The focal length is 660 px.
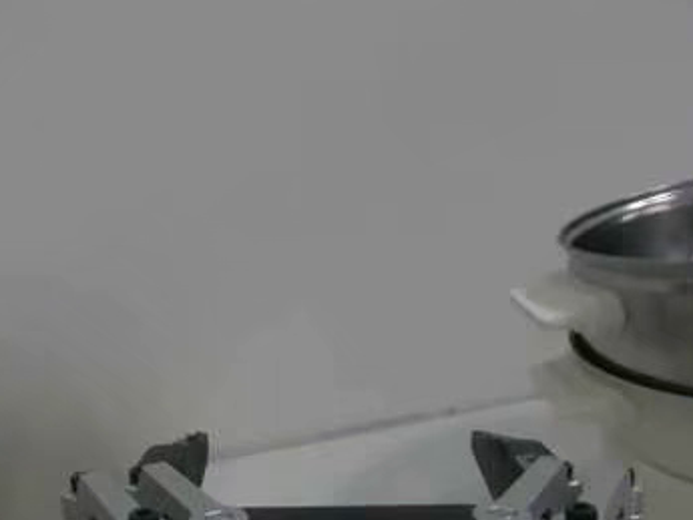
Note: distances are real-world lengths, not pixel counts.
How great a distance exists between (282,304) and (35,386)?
0.311 m

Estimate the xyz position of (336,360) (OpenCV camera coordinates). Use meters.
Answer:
(-0.013, 0.113, 0.745)

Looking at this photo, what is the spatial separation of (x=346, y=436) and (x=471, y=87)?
400 millimetres

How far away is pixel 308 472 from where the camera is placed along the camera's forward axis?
0.677m

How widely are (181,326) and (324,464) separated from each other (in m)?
0.220

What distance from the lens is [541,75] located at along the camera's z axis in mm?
692

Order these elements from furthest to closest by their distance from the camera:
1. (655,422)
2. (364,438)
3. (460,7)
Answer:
(364,438) → (460,7) → (655,422)

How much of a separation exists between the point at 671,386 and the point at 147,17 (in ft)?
1.916

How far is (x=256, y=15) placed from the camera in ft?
2.224

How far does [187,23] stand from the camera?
0.678 metres

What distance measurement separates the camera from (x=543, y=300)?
0.418 m

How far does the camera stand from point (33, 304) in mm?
730

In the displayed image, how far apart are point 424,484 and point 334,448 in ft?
0.472

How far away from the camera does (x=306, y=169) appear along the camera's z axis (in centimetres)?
70.7

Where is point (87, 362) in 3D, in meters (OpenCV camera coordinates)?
(-0.301, 0.118, 0.743)

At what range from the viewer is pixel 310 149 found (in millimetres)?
703

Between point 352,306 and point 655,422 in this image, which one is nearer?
point 655,422

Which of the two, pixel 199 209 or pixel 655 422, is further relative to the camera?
pixel 199 209

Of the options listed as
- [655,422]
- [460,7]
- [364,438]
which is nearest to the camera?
[655,422]

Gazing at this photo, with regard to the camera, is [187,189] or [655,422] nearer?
[655,422]

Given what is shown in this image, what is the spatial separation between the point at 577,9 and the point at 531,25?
4.6 centimetres

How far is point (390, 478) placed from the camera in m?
0.633

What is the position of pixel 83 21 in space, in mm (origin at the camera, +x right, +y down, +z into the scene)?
(-272, -246, 676)
